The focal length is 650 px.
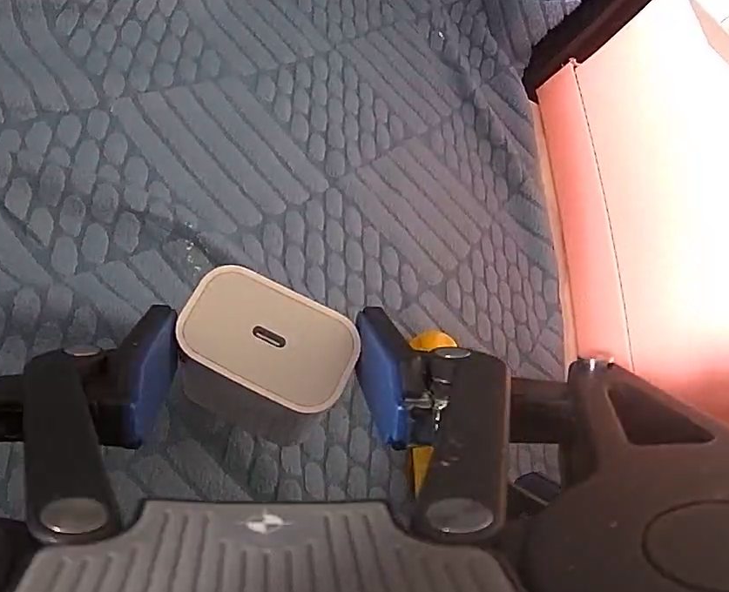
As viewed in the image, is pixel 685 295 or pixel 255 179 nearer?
pixel 255 179

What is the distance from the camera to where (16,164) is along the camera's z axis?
0.184 metres

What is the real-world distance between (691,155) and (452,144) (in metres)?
0.122

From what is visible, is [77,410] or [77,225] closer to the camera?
[77,410]

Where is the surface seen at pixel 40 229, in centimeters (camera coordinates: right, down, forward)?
(-9.9, -1.8, 18.3)

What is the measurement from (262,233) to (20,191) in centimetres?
8.7

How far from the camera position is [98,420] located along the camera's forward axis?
97 mm

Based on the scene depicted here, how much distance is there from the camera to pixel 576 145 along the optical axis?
0.356 metres

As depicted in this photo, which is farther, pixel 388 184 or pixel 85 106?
pixel 388 184

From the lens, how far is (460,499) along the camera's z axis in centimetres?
7.2

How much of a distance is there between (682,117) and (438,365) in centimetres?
25.5

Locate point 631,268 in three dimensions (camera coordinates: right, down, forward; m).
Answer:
(0.133, -0.009, 0.309)

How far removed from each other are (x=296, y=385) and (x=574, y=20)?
1.042ft

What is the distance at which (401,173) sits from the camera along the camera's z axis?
287mm

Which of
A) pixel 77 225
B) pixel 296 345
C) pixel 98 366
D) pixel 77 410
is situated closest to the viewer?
pixel 77 410

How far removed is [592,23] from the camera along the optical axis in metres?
0.349

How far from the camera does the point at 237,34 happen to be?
0.844 ft

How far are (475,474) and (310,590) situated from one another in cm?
2.7

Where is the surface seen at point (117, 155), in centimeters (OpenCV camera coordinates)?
(-8.3, -4.6, 20.7)

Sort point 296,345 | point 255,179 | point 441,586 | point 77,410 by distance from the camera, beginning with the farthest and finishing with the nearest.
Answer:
point 255,179 → point 296,345 → point 77,410 → point 441,586

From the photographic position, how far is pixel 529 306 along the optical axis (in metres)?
0.310

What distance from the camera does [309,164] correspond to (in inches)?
10.17

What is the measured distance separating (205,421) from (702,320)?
0.213 m
